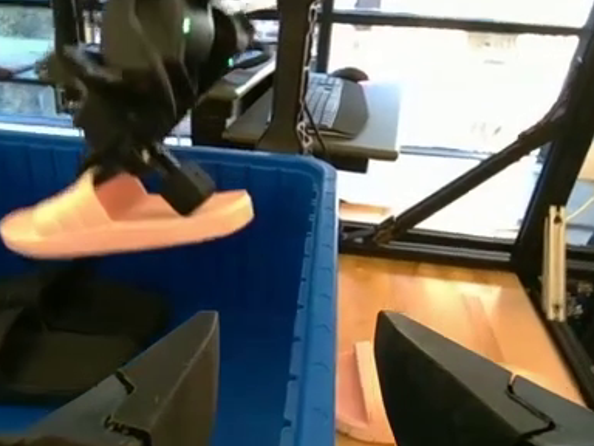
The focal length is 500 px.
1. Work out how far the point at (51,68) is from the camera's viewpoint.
The depth is 40.9 cm.
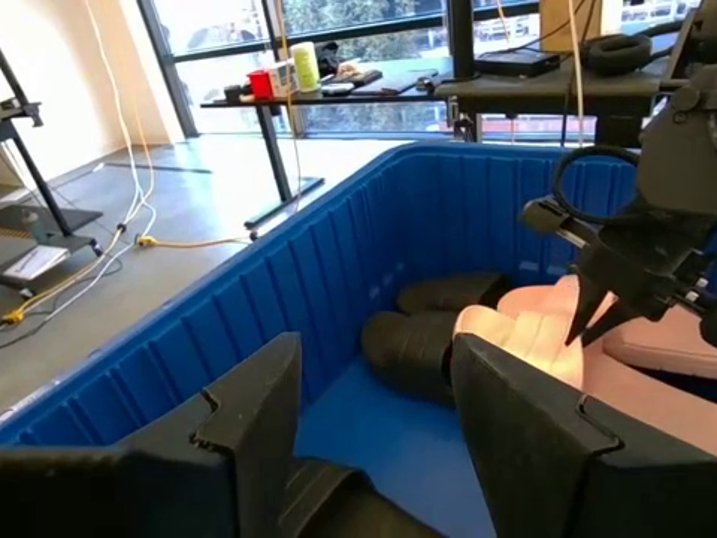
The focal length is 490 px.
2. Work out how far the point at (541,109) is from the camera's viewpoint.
The depth is 99.9 cm.
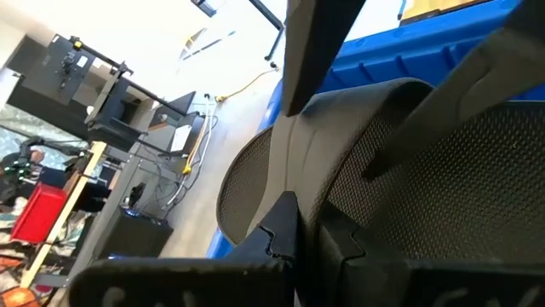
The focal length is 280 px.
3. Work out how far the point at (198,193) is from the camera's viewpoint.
The depth is 251.1 cm.
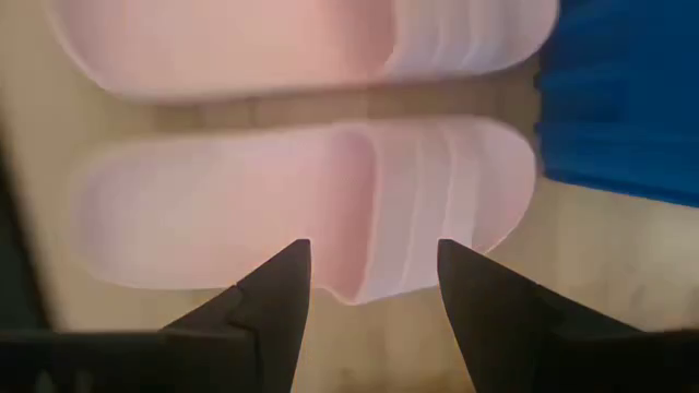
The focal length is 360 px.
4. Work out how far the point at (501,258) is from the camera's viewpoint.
The depth is 23.1 cm.
